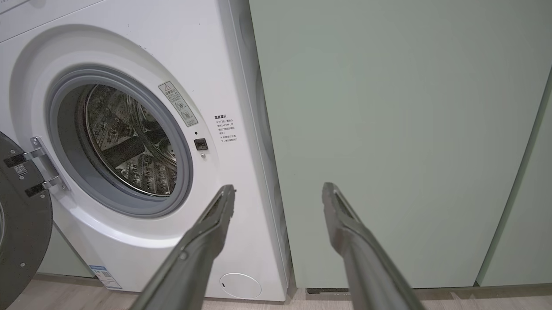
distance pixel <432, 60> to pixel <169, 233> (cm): 62.1
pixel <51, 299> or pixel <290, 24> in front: pixel <290, 24>
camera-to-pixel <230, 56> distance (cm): 31.4
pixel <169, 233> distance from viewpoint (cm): 52.2
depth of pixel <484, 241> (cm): 40.6
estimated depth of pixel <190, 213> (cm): 48.6
